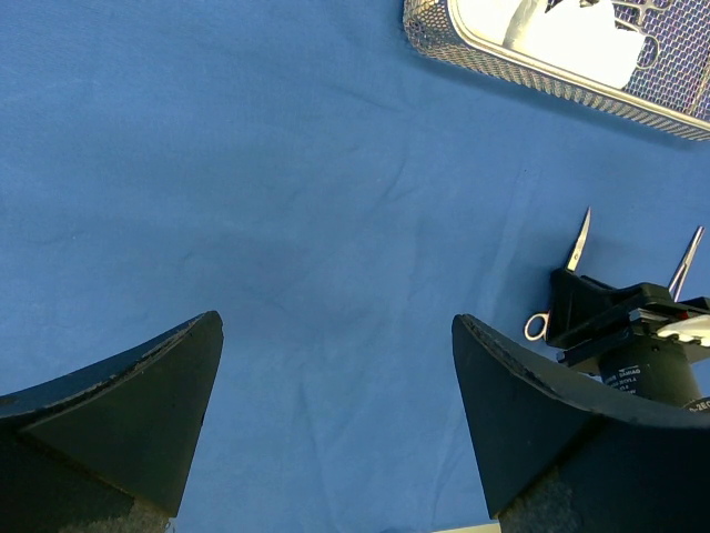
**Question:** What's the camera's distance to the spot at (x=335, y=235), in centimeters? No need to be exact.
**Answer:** 32

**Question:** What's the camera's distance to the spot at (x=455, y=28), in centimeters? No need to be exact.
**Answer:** 24

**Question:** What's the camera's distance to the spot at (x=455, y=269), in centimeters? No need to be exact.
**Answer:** 37

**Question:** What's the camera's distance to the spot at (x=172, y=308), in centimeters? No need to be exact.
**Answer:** 29

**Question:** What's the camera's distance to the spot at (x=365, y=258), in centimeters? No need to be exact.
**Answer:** 33

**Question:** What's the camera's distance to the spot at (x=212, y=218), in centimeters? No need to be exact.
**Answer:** 29

